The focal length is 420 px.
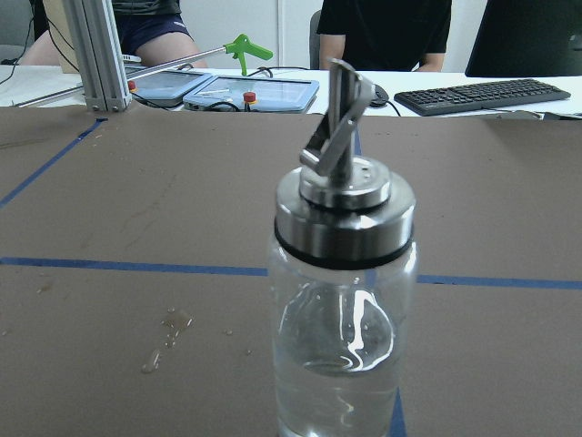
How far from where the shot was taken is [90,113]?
691mm

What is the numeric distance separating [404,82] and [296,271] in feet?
3.853

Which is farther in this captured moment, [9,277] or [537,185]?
[537,185]

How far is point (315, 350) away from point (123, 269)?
259mm

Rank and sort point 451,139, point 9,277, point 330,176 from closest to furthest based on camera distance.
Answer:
point 330,176 → point 9,277 → point 451,139

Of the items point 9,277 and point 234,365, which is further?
point 9,277

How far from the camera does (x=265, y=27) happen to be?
7.903ft

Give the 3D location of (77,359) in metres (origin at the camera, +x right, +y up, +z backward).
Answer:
(-0.147, -0.098, -0.288)

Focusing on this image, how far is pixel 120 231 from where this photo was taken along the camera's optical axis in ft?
1.367

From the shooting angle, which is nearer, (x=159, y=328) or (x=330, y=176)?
(x=330, y=176)

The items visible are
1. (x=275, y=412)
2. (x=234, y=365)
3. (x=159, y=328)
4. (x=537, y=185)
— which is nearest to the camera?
(x=275, y=412)

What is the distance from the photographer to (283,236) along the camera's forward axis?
0.488 feet

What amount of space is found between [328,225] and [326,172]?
0.057ft

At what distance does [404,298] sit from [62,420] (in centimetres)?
22.3

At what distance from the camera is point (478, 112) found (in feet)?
3.322

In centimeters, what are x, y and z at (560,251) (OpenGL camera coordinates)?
(25.1, -3.2, -39.1)

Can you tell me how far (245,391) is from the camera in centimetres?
26.8

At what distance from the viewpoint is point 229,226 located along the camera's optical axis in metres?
0.425

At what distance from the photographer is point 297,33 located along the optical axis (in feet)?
7.922

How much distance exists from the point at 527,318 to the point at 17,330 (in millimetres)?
384

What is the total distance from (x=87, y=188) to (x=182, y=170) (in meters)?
0.110

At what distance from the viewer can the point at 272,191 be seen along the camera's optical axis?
48.4 centimetres

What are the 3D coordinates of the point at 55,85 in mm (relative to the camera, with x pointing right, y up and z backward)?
(-661, 370, -1175)
